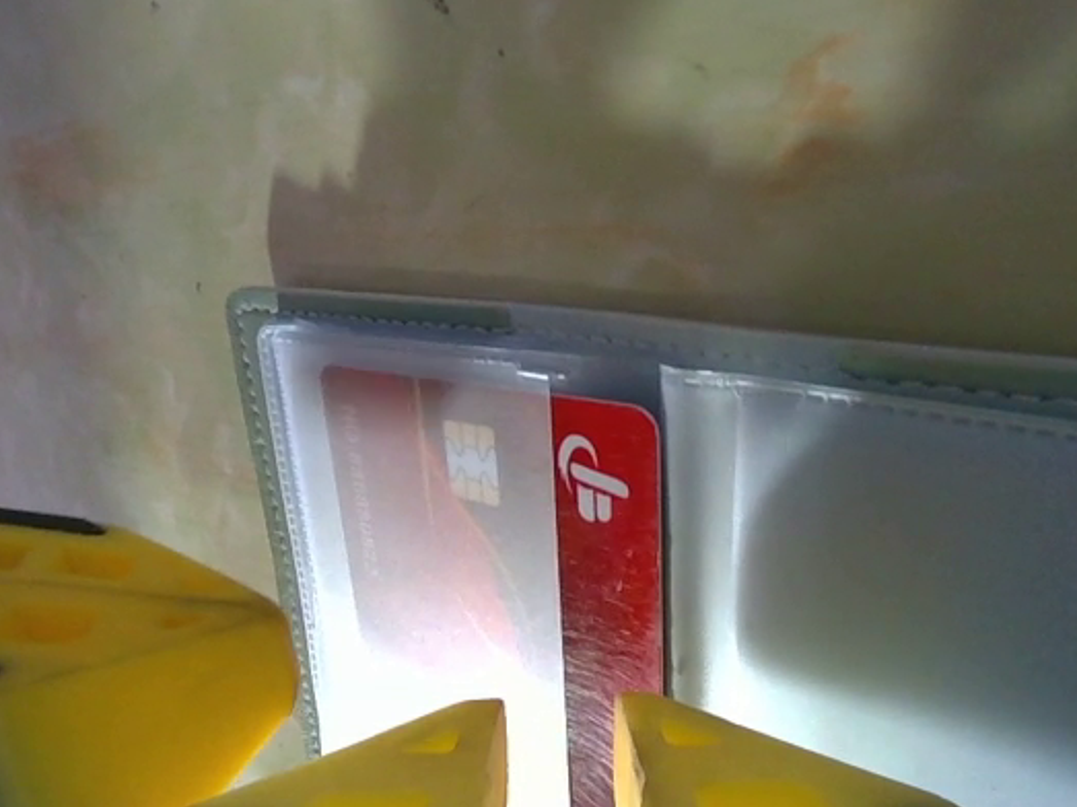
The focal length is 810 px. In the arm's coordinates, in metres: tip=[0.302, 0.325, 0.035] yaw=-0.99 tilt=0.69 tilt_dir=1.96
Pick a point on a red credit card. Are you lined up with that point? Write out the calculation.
Red credit card: pixel (612, 544)
Where the gripper would land, going straight down: (632, 671)
Gap right in the picture ≈ -0.003 m
Gap up in the picture ≈ 0.017 m
Picture right, in the arm's axes = (cos(yaw), sin(yaw)) = (cos(-0.99), sin(-0.99)) = (0.549, -0.836)
Picture up, in the arm's axes = (-sin(yaw), cos(yaw)) = (0.836, 0.549)
Move = gap right × picture right + gap up × picture up = -0.003 × (0.549, -0.836) + 0.017 × (0.836, 0.549) = (0.013, 0.012) m
New position = tip + move = (0.302, 0.325) + (0.013, 0.012) = (0.315, 0.337) m
Length of the move = √(0.013² + 0.012²) = 0.018 m
Lined up (within 0.02 m)? 0.018 < 0.02, so yes
